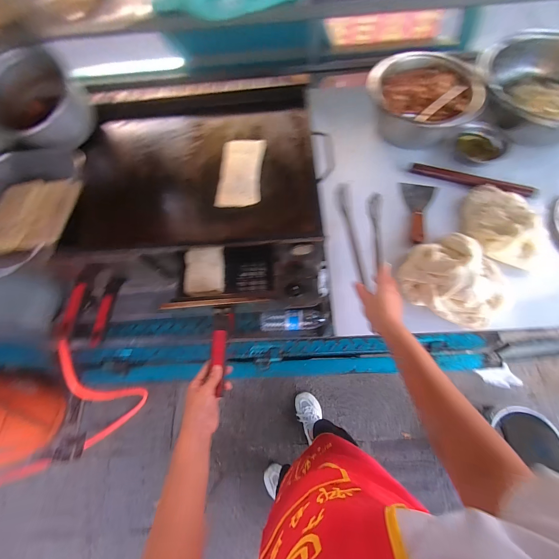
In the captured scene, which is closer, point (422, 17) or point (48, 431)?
point (422, 17)

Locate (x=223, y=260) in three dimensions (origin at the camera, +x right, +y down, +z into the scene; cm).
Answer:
(-14.0, -4.8, 67.1)

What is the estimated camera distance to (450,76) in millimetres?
721

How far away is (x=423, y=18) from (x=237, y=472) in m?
1.850

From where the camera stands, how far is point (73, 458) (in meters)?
0.998

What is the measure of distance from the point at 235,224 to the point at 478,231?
0.580 m

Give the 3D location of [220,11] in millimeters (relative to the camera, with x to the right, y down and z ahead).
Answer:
(-121, -551, 546)

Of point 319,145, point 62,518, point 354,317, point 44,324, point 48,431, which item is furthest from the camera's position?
point 62,518

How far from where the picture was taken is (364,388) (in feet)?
4.307

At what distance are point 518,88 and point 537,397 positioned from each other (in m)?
1.364

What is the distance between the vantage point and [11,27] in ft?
1.894

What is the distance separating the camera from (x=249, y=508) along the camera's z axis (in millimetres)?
1137

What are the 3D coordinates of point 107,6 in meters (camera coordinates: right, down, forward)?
(-0.418, -0.664, 0.647)

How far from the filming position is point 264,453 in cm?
122.7

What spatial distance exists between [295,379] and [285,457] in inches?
13.34

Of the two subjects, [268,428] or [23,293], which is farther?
[268,428]

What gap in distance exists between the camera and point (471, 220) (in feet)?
2.119

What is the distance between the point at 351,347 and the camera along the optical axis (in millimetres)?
832

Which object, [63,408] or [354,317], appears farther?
[63,408]

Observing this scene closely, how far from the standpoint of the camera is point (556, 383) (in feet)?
4.310

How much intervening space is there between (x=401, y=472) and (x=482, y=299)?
1.067 meters

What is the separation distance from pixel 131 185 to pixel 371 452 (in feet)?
4.761

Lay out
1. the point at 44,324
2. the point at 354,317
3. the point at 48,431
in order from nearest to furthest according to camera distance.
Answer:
the point at 354,317, the point at 44,324, the point at 48,431
